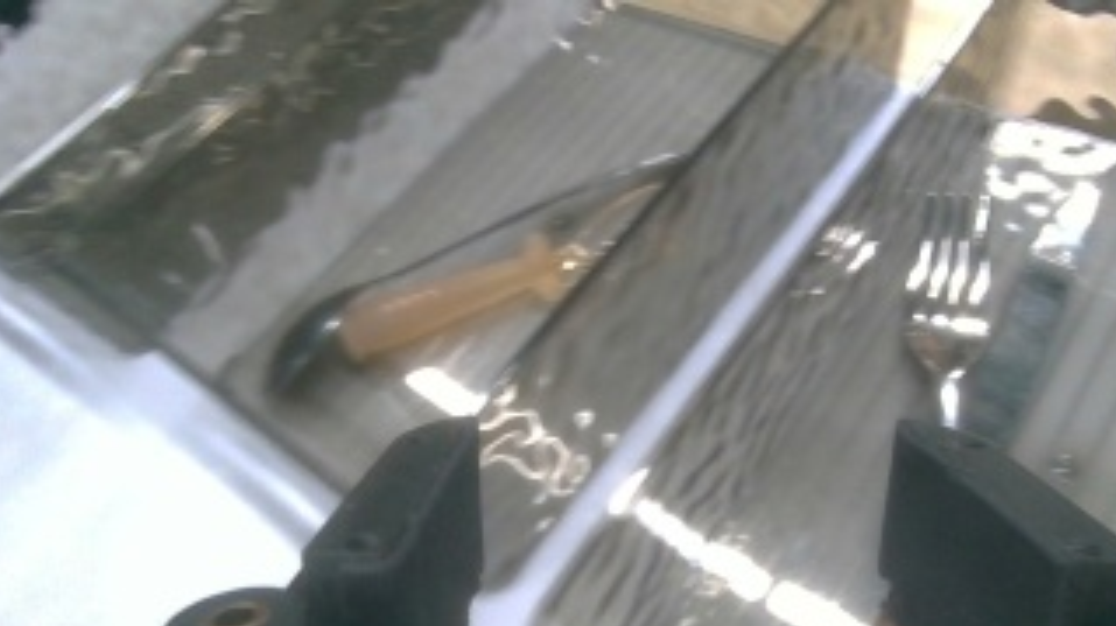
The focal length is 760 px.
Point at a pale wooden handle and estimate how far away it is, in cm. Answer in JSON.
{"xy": [390, 316], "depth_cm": 26.7}
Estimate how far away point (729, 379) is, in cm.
17.2
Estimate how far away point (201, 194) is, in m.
0.276
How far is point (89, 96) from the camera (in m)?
0.379
